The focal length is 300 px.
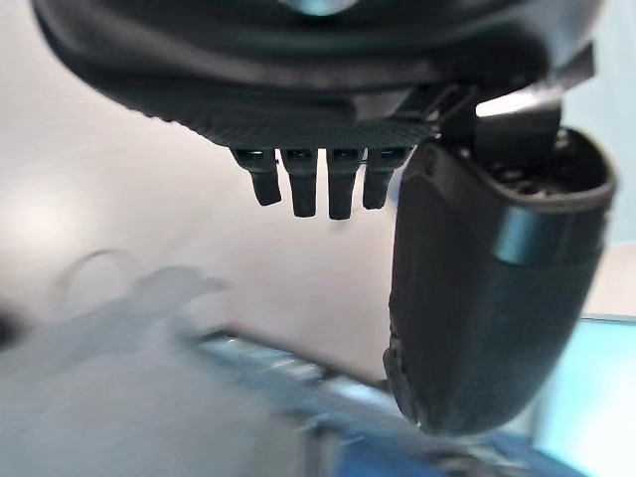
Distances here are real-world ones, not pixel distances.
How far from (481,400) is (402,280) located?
31 millimetres

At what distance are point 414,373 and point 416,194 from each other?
4.5 centimetres

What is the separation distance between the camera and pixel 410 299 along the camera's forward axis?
0.248 feet

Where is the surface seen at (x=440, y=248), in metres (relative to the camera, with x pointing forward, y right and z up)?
(0.063, 0.023, 0.000)

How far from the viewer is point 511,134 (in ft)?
0.166

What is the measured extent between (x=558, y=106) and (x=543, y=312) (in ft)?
0.111

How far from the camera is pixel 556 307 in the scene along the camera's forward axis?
0.170ft

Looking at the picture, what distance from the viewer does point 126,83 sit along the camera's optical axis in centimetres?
5.1

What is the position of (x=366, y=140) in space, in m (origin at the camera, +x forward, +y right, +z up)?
(0.075, 0.008, 0.027)

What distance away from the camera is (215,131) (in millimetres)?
69

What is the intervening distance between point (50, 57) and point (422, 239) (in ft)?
2.205

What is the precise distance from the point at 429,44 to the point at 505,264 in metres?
0.037

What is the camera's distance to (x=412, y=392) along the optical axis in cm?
7.8

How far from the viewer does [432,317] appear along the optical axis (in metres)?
0.068

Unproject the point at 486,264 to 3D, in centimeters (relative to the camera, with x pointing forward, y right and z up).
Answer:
(5.2, 2.7, -0.3)

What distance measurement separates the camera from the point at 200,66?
4.9cm

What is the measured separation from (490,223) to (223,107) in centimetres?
5.3

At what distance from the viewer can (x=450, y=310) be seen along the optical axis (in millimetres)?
62
